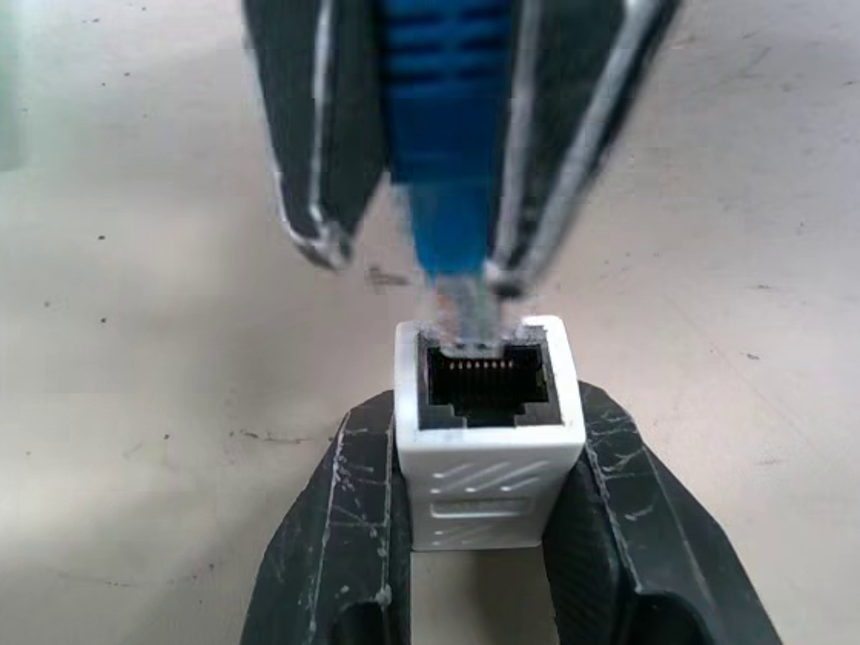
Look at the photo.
2 in wide hole, the white coupler pass or not
Reply YES or NO.
=> YES
